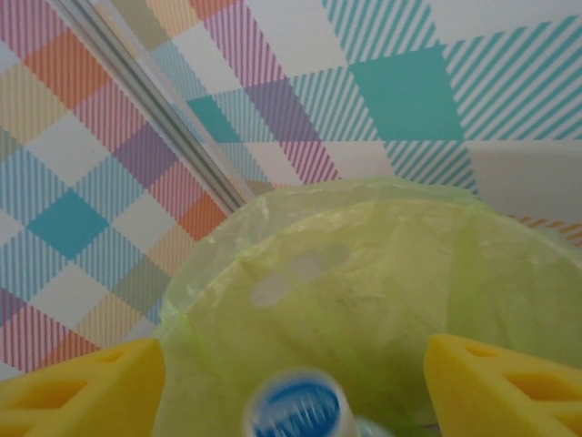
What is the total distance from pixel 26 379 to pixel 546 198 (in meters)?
0.359

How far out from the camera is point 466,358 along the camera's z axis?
75 millimetres

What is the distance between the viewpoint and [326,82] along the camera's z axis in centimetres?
35.9

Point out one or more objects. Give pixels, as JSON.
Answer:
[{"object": "blue-capped bottle", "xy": [296, 410]}]

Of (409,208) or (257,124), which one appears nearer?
(409,208)

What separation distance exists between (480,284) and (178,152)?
1.946 ft

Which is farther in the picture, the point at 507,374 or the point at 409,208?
the point at 409,208

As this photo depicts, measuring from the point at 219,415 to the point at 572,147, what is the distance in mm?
325

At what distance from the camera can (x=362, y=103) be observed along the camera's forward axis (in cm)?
35.0

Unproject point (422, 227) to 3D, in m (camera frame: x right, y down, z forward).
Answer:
(0.087, 0.005, 0.228)

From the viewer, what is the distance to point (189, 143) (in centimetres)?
67.6

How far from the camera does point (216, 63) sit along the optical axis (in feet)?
1.484

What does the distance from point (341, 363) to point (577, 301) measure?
223 millimetres

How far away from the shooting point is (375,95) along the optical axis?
0.332 metres

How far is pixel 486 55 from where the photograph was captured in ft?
0.803

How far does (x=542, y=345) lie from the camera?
210 millimetres

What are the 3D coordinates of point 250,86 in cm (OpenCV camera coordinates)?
(-4.5, -16.6, 44.5)

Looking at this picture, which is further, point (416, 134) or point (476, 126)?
point (416, 134)
